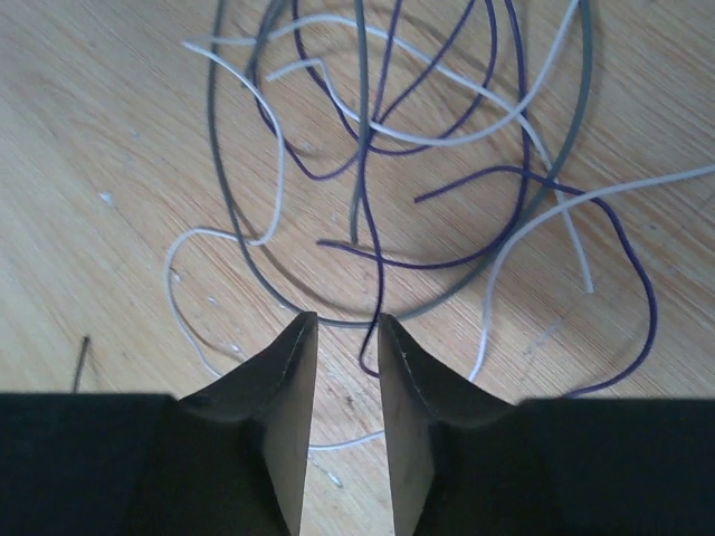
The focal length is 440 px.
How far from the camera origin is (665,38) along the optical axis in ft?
0.419

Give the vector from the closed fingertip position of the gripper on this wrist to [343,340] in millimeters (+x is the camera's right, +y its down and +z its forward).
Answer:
(-2, 12, 43)

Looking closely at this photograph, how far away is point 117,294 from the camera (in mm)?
258

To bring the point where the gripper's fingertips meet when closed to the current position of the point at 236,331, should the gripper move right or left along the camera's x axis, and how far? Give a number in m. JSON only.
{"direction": "left", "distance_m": 0.056}

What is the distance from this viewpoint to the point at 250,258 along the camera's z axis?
0.202 metres

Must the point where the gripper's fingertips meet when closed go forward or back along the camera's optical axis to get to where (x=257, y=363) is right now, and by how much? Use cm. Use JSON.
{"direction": "back", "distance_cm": 5.2}

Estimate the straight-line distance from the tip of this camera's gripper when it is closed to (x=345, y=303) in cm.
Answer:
4.0

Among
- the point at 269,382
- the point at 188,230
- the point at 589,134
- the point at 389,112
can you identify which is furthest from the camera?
the point at 188,230

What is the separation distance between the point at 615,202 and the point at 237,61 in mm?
166

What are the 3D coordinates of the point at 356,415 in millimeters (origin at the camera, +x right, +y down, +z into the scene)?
(-1, 64, 194)

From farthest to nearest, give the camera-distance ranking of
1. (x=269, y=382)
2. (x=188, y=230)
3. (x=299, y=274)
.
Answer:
(x=188, y=230) > (x=299, y=274) > (x=269, y=382)

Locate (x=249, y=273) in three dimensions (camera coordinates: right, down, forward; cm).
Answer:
(-5.3, 0.1, 21.0)

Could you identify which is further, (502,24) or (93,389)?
(93,389)

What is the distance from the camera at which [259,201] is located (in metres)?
0.202

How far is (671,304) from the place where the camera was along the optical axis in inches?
5.35

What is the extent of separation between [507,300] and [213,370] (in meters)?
0.154

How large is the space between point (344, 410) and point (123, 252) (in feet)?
0.519

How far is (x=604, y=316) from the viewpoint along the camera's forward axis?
0.145m

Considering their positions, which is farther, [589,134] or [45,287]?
[45,287]

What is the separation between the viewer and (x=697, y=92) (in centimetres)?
12.6

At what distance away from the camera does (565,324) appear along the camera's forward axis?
15.1cm

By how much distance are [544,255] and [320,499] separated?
15.4 centimetres

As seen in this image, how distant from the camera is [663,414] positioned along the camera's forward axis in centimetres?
3.4

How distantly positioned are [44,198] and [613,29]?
318 mm

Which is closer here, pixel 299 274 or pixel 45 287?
pixel 299 274

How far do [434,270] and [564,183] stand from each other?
0.180 feet

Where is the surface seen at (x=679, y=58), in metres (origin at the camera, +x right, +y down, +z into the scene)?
(0.093, -0.062, 0.127)
